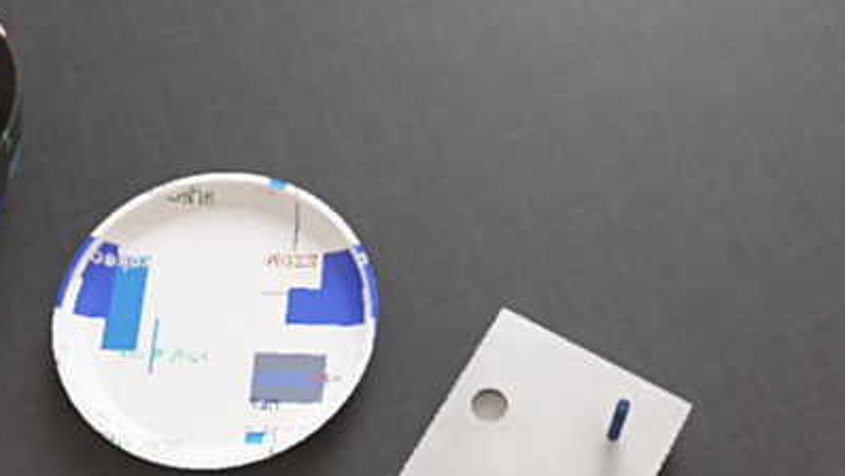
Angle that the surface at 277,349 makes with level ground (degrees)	0
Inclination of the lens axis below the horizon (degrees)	61
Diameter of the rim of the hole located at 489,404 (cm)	1.6
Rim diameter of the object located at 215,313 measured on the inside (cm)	14.4
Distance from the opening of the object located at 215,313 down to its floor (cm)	1.0
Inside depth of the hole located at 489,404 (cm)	0.6
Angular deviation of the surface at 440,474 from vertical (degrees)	90
